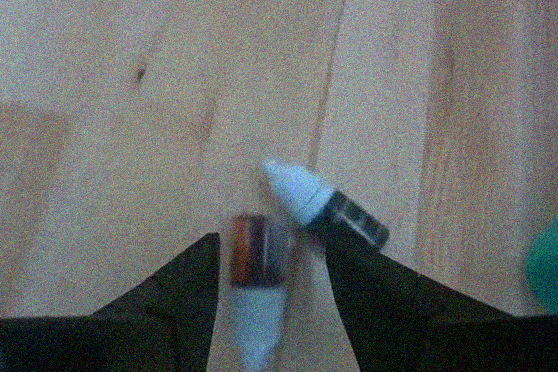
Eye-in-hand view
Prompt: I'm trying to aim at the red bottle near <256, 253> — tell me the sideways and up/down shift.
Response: Left 5 mm; down 5 mm

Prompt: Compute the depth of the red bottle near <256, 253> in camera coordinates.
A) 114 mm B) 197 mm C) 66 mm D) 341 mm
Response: A)

